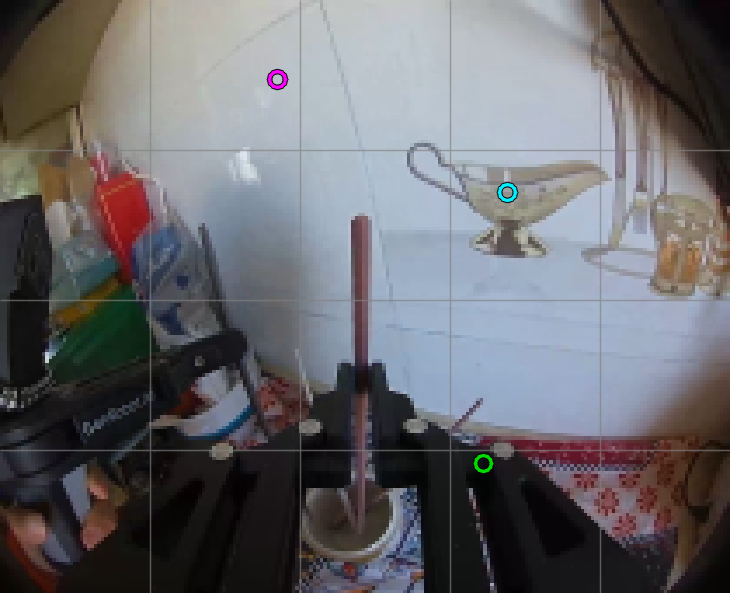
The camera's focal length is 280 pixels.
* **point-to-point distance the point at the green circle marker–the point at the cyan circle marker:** 6 inches
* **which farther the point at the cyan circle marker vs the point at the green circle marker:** the point at the cyan circle marker
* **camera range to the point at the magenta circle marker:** 7 inches
